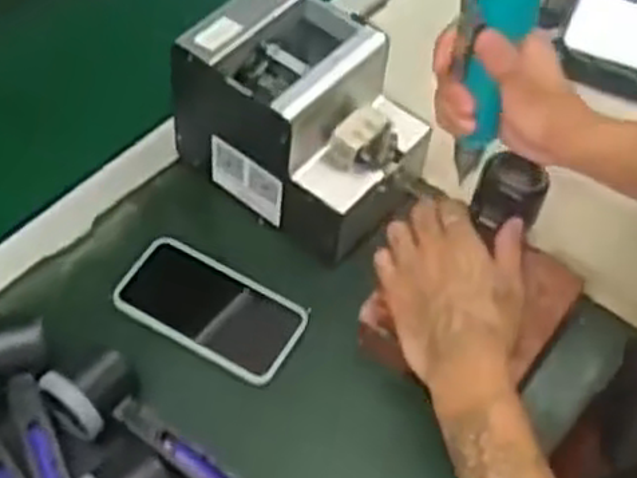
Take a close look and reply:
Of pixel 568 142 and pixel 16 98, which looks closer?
pixel 568 142

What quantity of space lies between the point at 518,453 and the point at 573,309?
18.5 cm

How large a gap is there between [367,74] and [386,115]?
0.040m

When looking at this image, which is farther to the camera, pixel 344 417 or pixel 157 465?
pixel 344 417

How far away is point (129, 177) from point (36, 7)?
1.667ft

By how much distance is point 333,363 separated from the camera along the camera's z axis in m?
0.761

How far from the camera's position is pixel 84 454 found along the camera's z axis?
2.247ft

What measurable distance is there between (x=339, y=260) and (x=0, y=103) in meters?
0.626

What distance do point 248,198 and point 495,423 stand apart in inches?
11.48

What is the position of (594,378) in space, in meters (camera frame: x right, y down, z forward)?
(0.218, 0.110, 0.764)

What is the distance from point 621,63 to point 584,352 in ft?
1.459

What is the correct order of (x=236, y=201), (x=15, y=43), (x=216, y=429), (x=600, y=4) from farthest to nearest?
1. (x=15, y=43)
2. (x=236, y=201)
3. (x=216, y=429)
4. (x=600, y=4)

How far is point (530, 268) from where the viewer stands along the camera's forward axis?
29.84 inches

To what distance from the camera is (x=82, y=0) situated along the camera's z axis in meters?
1.319

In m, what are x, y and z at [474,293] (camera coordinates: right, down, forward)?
(0.111, 0.039, 0.688)

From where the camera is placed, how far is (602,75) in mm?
365

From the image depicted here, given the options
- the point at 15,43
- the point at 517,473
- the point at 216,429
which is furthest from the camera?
the point at 15,43

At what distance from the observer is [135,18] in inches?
55.52

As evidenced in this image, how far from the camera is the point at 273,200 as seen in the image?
794 mm

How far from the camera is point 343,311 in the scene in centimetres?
78.6

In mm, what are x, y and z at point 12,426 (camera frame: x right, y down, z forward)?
(-212, 130, 678)

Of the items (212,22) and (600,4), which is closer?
(600,4)

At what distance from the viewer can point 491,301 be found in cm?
68.8
